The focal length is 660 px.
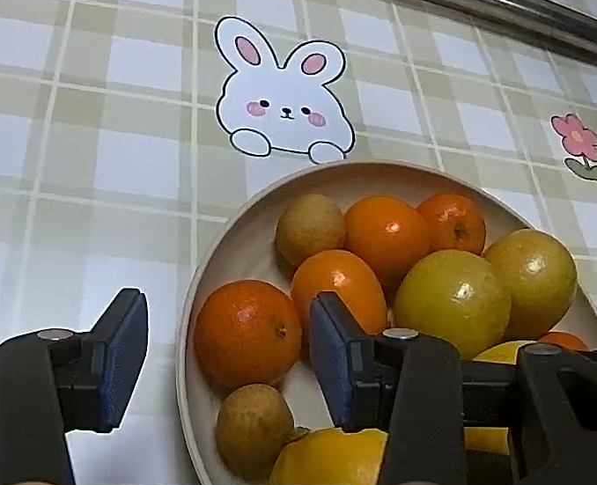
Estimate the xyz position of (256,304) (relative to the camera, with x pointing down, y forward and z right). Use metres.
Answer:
(0.020, 0.219, -0.014)

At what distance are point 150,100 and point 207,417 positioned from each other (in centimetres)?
15.2

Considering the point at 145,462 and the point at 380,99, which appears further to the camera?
the point at 380,99

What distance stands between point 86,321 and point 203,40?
0.550 feet

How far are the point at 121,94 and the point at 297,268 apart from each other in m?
0.117

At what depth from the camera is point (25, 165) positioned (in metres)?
0.256

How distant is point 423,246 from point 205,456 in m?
0.116

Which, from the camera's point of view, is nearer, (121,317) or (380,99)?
(121,317)

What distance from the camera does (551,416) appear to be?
0.262ft

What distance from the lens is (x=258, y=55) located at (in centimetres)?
33.9

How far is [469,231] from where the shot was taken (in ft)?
0.919

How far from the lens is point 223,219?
27.9 centimetres

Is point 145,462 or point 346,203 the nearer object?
point 145,462

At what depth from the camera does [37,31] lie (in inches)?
11.56

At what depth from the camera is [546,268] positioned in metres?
0.261

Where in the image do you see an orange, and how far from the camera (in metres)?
[247, 334], 0.214 metres

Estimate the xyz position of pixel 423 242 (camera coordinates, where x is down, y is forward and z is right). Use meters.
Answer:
(0.001, 0.261, 0.049)

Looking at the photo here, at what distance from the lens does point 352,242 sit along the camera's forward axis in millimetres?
261
